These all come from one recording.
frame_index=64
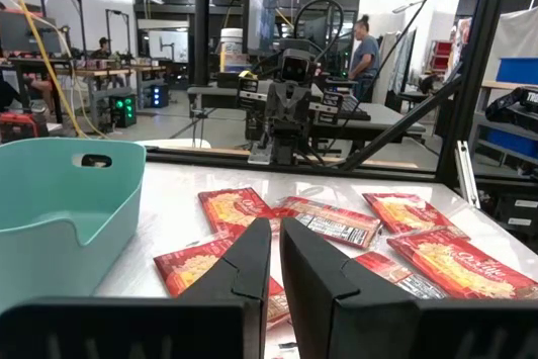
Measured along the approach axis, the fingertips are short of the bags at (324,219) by 36.0 centimetres.
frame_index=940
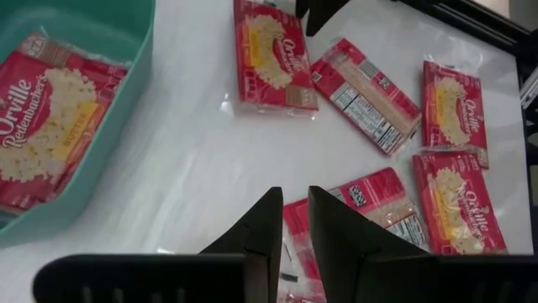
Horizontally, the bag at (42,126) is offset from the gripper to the left.
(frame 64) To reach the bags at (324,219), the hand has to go right.
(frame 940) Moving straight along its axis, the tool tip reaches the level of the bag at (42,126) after 14.9 centimetres.
